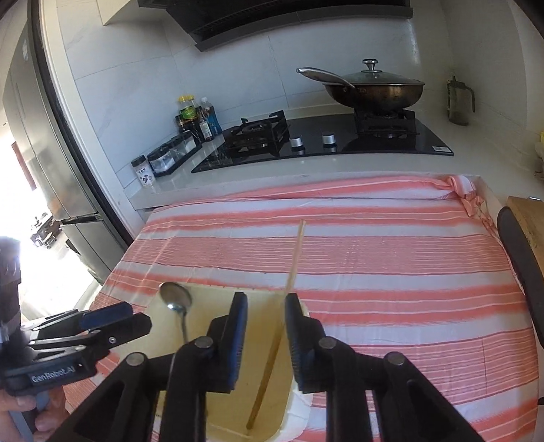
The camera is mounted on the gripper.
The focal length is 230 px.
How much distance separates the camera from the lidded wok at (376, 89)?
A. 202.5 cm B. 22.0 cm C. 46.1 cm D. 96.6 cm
C.
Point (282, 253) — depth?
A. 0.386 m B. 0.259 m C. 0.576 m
A.
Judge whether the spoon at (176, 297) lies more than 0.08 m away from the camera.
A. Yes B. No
A.
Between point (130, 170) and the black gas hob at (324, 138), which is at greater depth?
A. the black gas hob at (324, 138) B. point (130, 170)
B.
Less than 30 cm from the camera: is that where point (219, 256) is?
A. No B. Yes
A.
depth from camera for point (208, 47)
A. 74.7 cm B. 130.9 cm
A.
